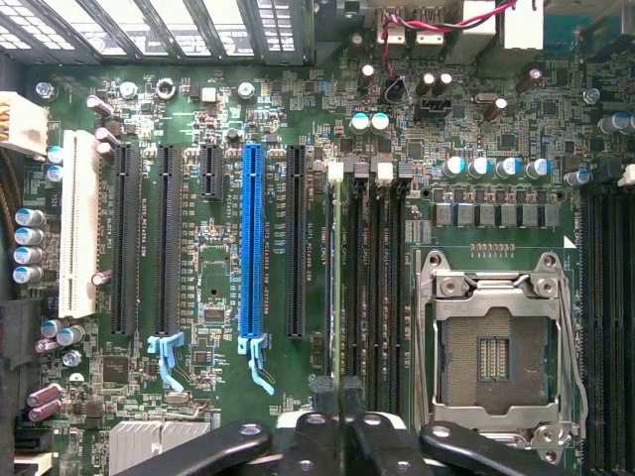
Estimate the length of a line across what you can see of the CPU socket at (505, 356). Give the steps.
Physical size ≈ 7.7 cm
Edge pixels: (415, 354), (576, 358)
Size in the image = √((576 - 415)² + (358 - 354)²) = 161 px
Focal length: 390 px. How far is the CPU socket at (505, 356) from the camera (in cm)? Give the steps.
Depth = focal length × physical size / size in the image = 390 × 7.7 / 161 = 18.7 cm
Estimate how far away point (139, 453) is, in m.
0.18
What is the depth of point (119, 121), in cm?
19.3
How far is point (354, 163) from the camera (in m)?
0.19
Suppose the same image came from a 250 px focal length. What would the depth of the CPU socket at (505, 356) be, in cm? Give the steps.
Depth = focal length × physical size / size in the image = 250 × 7.7 / 161 = 12.0 cm
